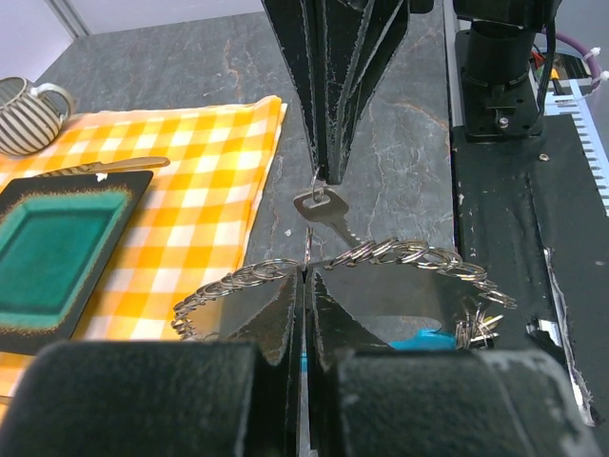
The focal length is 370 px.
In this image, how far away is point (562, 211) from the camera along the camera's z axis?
30.9cm

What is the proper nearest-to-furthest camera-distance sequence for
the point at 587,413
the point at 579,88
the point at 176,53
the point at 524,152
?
the point at 587,413 → the point at 524,152 → the point at 579,88 → the point at 176,53

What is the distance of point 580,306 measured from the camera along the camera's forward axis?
10.40 inches

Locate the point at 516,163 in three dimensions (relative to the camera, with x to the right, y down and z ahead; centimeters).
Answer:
(19.4, -6.2, 34.8)

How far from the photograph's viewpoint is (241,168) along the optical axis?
16.20 inches

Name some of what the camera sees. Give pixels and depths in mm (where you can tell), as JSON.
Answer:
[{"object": "dark desk", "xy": [400, 143], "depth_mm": 397}, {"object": "keyring", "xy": [400, 255]}]

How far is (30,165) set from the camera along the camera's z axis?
1.657ft

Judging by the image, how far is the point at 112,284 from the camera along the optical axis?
14.04 inches

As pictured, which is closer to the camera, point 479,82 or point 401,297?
point 401,297

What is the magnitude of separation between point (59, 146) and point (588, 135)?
639 millimetres

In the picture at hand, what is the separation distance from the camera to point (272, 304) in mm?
106

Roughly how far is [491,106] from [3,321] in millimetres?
517

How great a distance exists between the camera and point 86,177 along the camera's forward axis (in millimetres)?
430

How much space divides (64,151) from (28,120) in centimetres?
5.4

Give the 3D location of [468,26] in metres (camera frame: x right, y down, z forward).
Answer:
(0.212, -0.272, 0.494)

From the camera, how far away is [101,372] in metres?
0.032

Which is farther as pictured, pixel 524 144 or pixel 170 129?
pixel 170 129

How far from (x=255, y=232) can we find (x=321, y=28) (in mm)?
258
